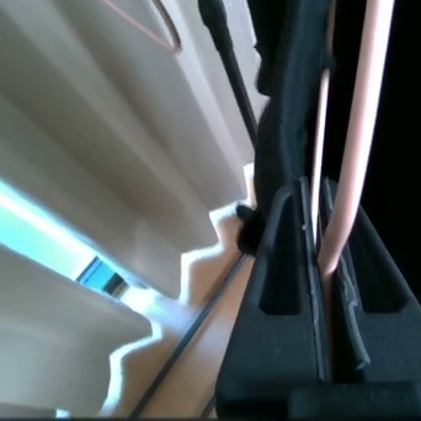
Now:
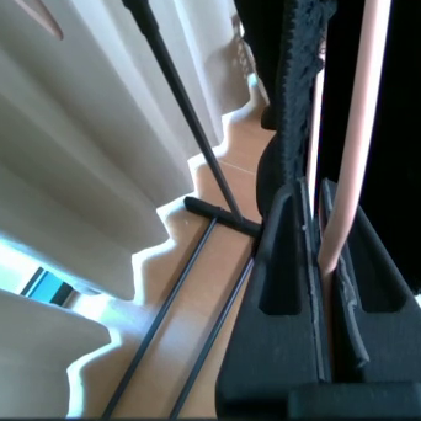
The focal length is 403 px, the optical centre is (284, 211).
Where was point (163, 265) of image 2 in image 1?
[209, 268]
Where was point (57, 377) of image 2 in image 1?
[99, 362]
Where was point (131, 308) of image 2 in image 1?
[175, 306]
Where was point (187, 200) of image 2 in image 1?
[239, 207]
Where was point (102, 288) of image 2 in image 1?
[150, 283]
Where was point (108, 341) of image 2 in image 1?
[150, 334]
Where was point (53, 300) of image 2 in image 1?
[104, 289]
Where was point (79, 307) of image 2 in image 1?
[126, 298]
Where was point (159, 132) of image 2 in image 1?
[220, 139]
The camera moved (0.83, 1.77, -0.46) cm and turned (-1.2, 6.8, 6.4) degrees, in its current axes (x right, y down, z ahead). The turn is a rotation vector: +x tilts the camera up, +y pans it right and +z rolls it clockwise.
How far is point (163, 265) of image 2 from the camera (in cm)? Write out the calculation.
Same point in image 1: (209, 268)
Lens distortion: small
Corrected for the turn = (209, 268) rotated by (1.2, -6.8, -6.4) degrees = (165, 272)
Disparity in y = 272 − 265 = 7 px, too small to triangulate
Depth ≈ 120.7 cm
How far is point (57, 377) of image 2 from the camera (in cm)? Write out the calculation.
Same point in image 1: (99, 362)
Lens distortion: small
Corrected for the turn = (99, 362) rotated by (1.2, -6.8, -6.4) degrees = (59, 385)
Disparity in y = 385 − 377 = 8 px, too small to triangulate
Depth ≈ 102.8 cm
